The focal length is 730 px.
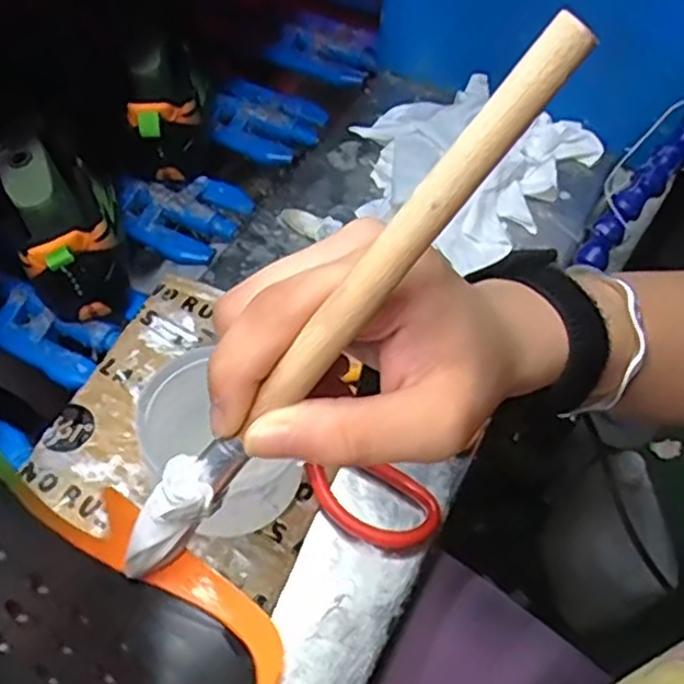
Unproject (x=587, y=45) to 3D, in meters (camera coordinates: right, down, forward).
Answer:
(0.047, -0.057, 0.141)

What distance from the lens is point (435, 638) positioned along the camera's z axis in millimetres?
545

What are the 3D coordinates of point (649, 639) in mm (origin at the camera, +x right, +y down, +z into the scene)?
(477, 462, 1131)

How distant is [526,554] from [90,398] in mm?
939

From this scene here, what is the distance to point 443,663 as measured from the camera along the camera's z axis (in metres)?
0.53

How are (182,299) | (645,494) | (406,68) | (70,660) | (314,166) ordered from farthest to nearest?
(645,494) → (406,68) → (314,166) → (182,299) → (70,660)

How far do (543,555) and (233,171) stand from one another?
81.8 centimetres

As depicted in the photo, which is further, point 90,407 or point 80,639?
point 90,407

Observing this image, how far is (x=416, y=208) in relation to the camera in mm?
165

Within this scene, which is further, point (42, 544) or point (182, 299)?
point (182, 299)

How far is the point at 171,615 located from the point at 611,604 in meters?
1.10

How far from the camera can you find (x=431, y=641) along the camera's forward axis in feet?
1.79

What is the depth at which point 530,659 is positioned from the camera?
522mm

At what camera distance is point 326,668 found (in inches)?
15.71

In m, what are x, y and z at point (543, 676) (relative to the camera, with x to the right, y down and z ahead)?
(0.142, 0.237, 0.513)

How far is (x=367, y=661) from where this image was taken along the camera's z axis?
404 mm

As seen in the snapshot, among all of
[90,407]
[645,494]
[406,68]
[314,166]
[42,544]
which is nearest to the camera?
[42,544]

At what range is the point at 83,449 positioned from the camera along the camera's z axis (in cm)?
45.4

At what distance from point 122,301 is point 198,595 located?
374mm

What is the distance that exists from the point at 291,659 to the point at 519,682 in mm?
202

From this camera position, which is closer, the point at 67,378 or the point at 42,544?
the point at 42,544

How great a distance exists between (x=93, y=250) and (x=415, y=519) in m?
0.28

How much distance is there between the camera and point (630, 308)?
281 millimetres
